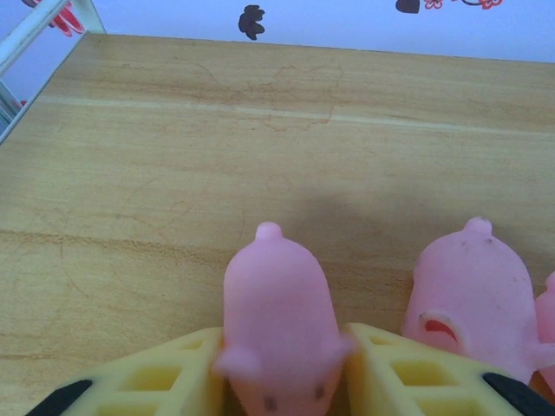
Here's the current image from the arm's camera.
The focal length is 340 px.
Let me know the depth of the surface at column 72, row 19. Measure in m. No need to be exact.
0.44 m.
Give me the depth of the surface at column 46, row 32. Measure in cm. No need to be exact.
It's about 47 cm away.
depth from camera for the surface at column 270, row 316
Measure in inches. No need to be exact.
3 in from the camera.
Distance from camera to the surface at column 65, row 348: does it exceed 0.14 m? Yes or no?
No.
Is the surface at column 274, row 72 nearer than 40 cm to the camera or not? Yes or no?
Yes.
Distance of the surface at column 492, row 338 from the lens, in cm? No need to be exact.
I'd estimate 8 cm.
